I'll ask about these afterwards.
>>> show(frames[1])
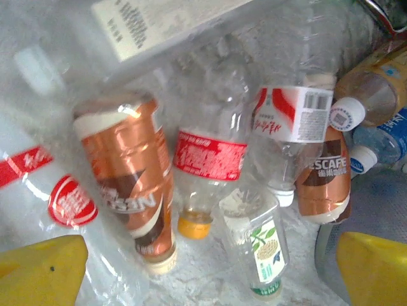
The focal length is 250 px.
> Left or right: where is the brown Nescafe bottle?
left
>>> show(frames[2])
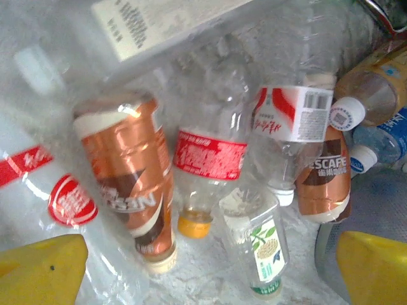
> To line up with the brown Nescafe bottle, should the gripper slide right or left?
left
